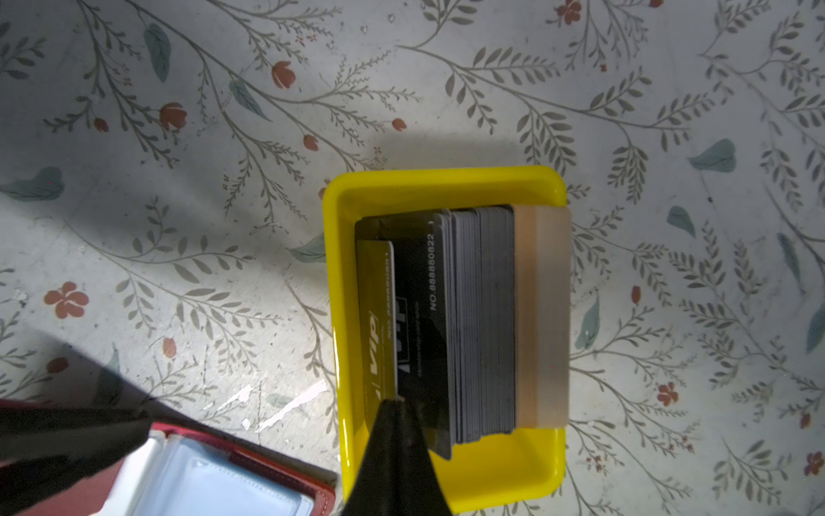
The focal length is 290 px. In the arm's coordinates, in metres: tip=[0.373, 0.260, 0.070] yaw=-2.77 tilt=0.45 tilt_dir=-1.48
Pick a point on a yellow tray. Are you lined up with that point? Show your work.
Yellow tray: at (499, 470)
Where the gripper would land: (387, 352)
Gap right in the picture ≈ 0.050 m
Gap up in the picture ≈ -0.044 m
Picture right, in the arm's axes = (cos(yaw), sin(yaw)) = (cos(-2.77), sin(-2.77)) = (-0.932, -0.363)
Picture up, in the arm's axes = (-sin(yaw), cos(yaw)) = (0.363, -0.932)
Move = gap right × picture right + gap up × picture up = 0.050 × (-0.932, -0.363) + (-0.044) × (0.363, -0.932) = (-0.063, 0.023) m
Target = tip + move = (0.373, 0.260) + (-0.063, 0.023) = (0.310, 0.283) m
Length of the move = √((-0.063)² + 0.023²) = 0.067 m
Lined up (within 0.02 m)? 0.067 ≥ 0.02, so no
